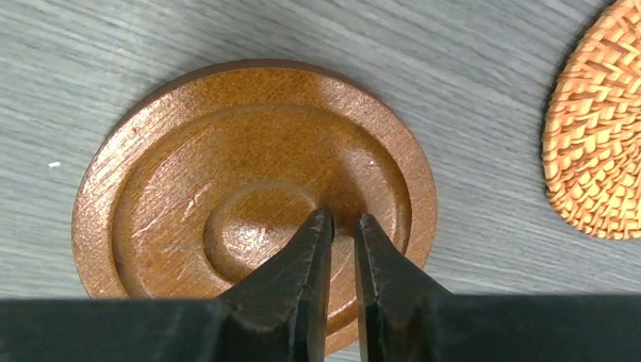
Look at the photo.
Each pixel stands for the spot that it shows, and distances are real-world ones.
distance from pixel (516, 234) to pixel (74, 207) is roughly 152 millimeters
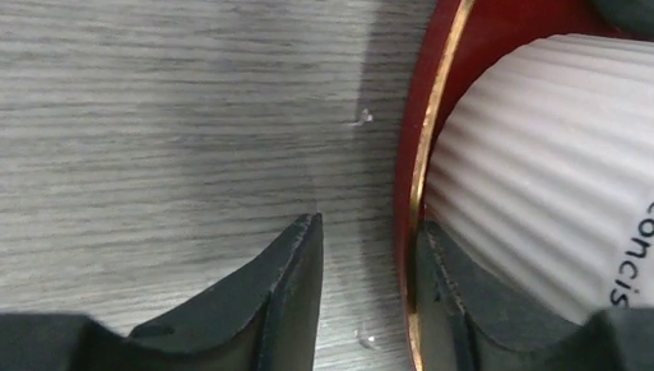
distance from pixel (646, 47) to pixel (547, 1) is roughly 35 millimeters
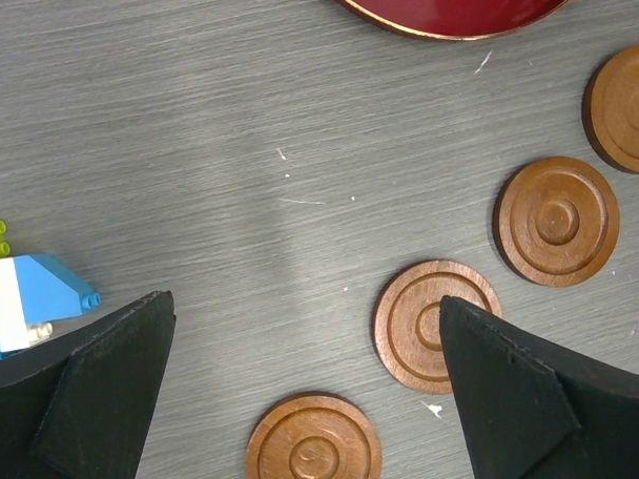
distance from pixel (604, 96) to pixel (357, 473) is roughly 375 millimeters
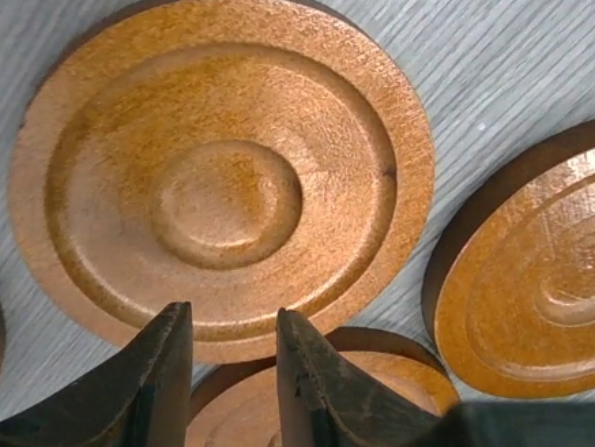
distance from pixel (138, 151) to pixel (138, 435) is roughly 84 millimeters
